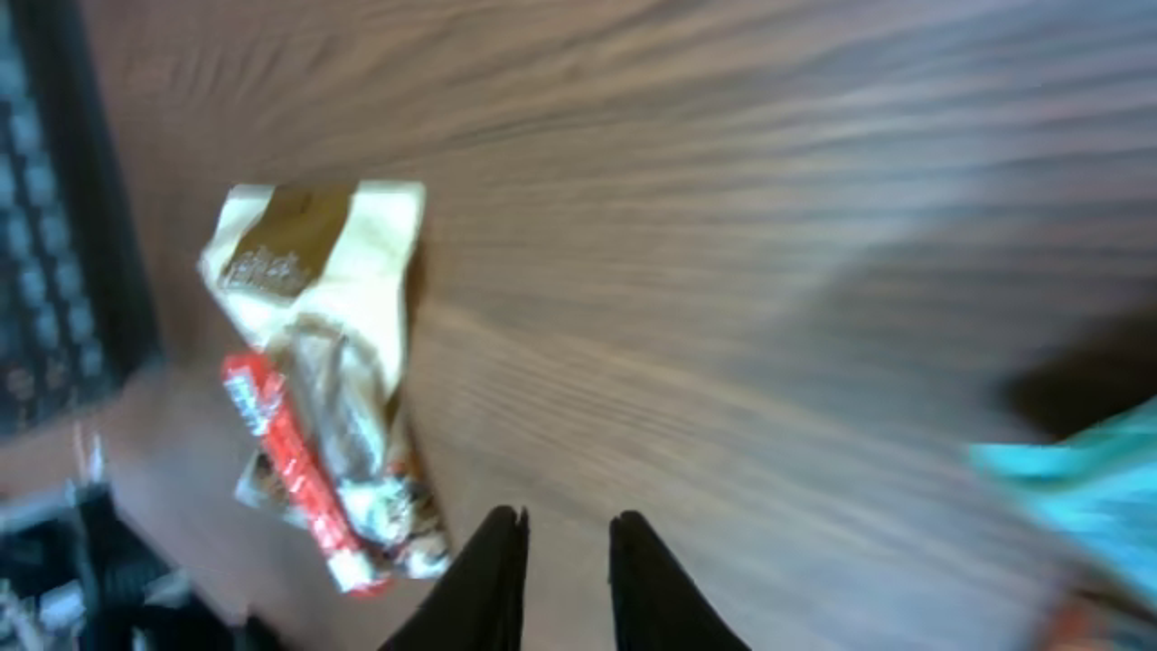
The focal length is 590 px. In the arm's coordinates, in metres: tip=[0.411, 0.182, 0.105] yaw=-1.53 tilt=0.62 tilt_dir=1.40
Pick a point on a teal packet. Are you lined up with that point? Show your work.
Teal packet: pixel (1083, 472)
Spot straight below the gripper: (781, 346)
Offset right in the image ≈ 0.072 m
Offset up in the image ≈ -0.006 m
Image right, in the arm's axes = (cos(yaw), sin(yaw)) = (cos(-1.53), sin(-1.53)) = (0.041, -0.999)
Image up, in the arm's axes = (-sin(yaw), cos(yaw)) = (0.999, 0.041)
Move = offset right * image right + offset up * image up = 0.072 * (0.041, -0.999) + (-0.006) * (0.999, 0.041) = (-0.003, -0.072) m
New position = tip + move = (0.411, 0.182) + (-0.003, -0.072) = (0.408, 0.110) m
Distance to move = sqrt((-0.003)^2 + (-0.072)^2) = 0.072 m
Lined up (within 0.02 m)? 0.072 >= 0.02, so no
